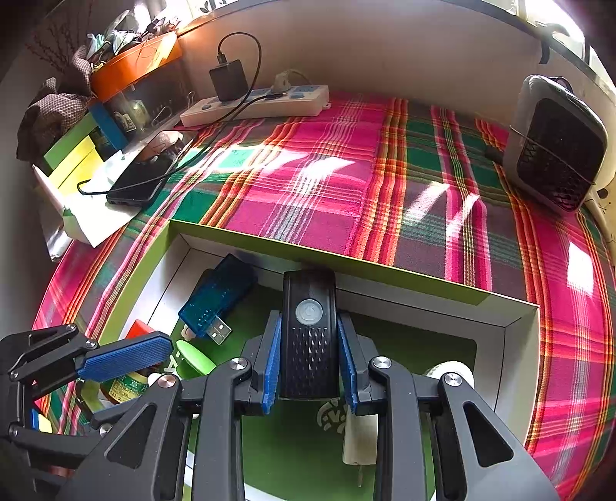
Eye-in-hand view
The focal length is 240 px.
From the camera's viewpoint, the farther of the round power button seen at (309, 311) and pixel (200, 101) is pixel (200, 101).
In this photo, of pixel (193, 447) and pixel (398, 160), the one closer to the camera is pixel (193, 447).
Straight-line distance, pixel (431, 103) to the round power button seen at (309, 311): 15 in.
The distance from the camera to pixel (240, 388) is 3 in.
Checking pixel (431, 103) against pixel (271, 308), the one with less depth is pixel (271, 308).
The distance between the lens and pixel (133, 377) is 4 in.
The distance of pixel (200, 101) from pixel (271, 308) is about 17 in.
